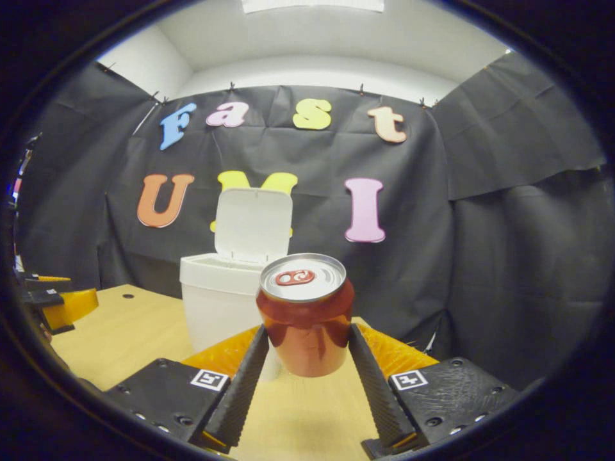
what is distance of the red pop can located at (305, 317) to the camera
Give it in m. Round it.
Estimated at 0.10 meters.
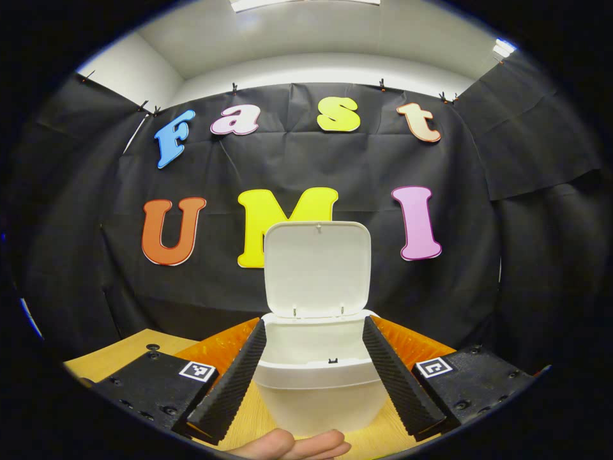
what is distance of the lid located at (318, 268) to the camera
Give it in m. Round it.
Estimated at 0.31 meters.
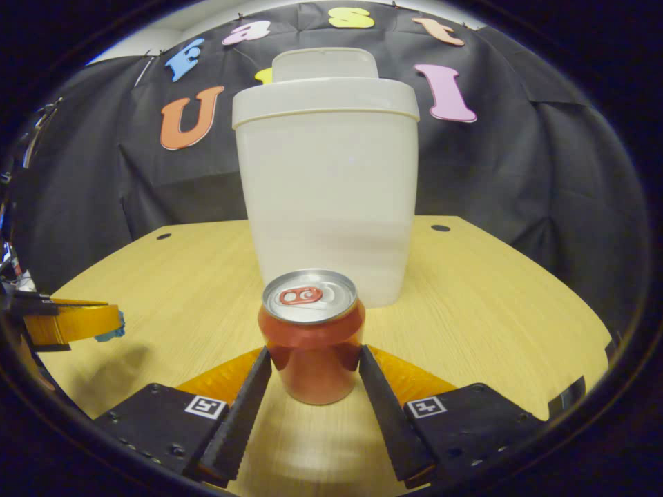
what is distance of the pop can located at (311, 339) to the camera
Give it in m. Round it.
Estimated at 0.09 meters.
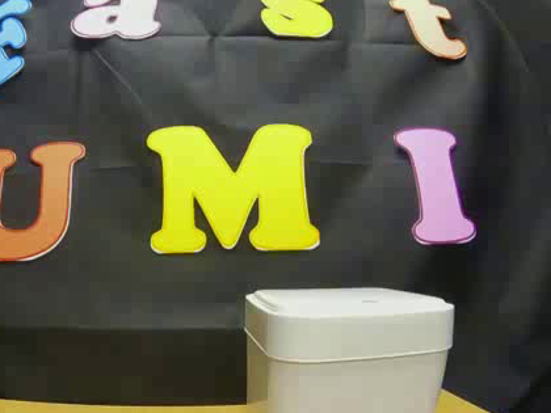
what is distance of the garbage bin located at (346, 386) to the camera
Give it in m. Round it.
Estimated at 0.28 meters.
